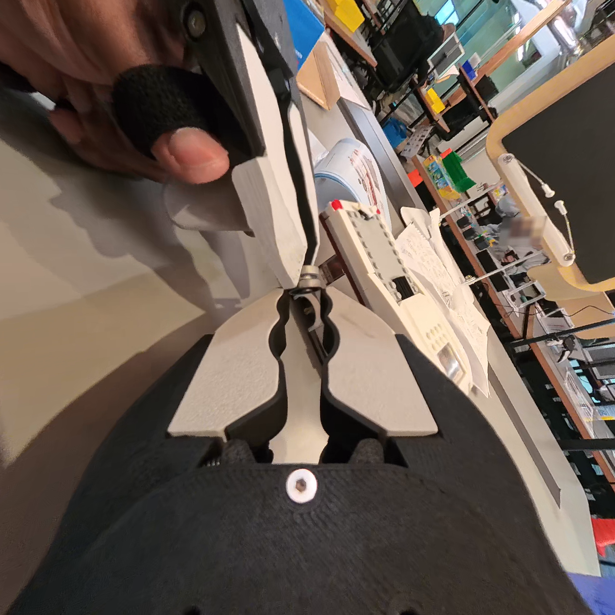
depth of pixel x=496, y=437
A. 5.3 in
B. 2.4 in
B.
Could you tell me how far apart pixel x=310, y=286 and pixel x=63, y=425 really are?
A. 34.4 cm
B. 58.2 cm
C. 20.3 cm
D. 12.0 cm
D.
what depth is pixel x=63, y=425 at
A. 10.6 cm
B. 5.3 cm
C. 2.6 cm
A.
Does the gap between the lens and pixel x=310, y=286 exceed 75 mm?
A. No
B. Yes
B.
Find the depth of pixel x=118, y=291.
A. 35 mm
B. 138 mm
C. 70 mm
B.
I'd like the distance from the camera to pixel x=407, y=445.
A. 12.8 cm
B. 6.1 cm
B.
